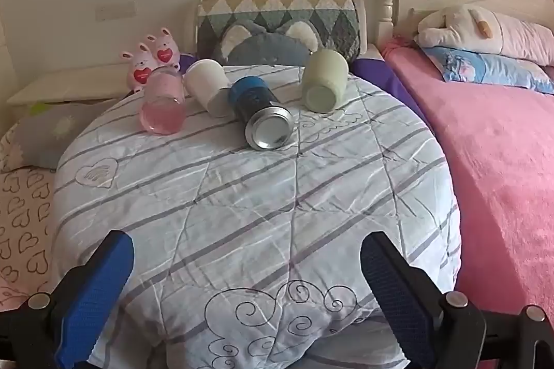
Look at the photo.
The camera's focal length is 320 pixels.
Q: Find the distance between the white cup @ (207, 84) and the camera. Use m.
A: About 0.486 m.
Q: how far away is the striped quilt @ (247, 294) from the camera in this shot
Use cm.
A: About 24.3 cm.
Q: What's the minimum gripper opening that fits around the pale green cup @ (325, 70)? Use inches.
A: About 2.7 in.
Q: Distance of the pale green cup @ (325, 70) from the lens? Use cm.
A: About 47.7 cm.
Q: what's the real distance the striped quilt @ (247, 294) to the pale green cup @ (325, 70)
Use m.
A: About 0.358 m.
